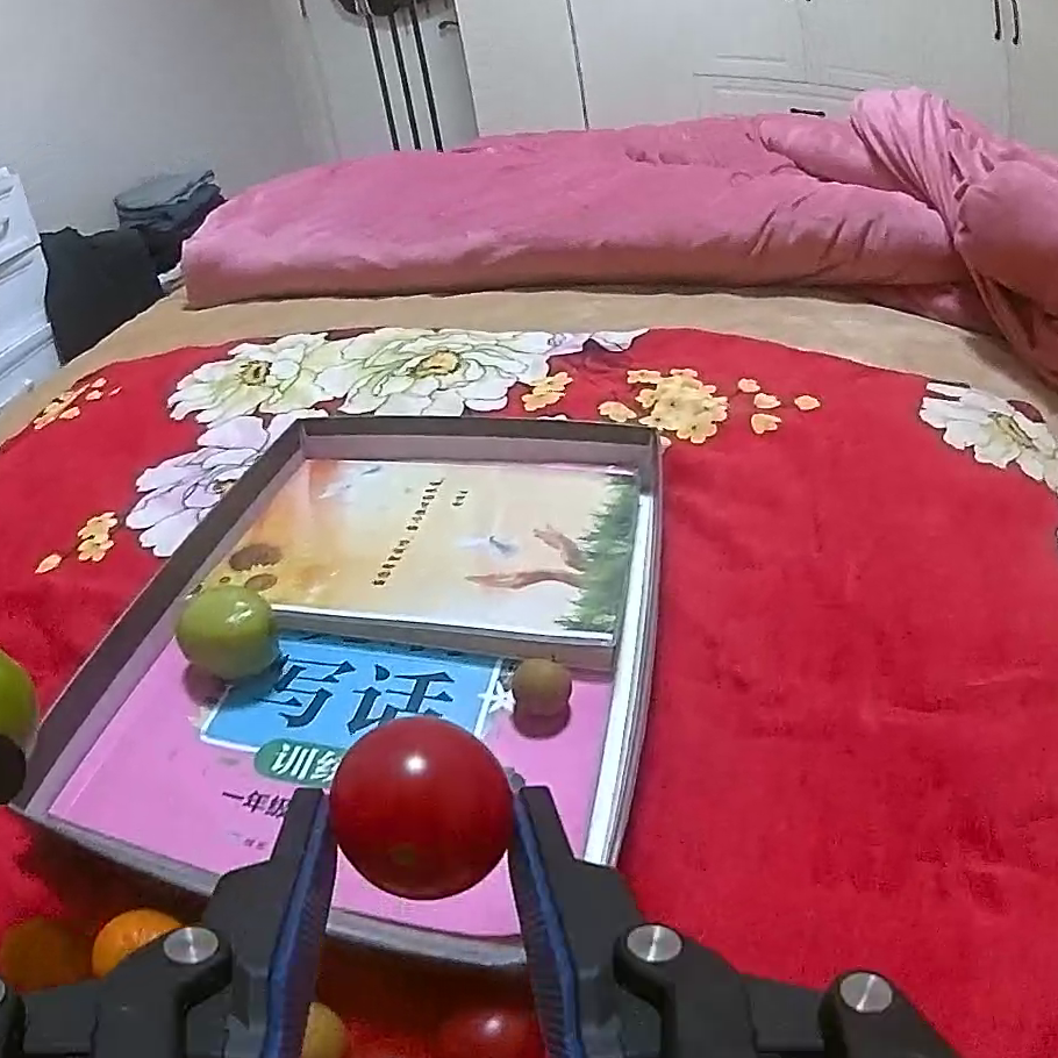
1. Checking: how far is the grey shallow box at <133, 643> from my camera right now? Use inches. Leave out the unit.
12.5
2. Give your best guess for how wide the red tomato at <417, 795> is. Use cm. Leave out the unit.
2.9
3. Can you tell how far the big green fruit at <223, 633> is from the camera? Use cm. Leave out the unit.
29.2
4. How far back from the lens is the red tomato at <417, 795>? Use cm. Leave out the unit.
10.7
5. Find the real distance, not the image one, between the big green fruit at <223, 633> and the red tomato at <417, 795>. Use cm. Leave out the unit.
20.4
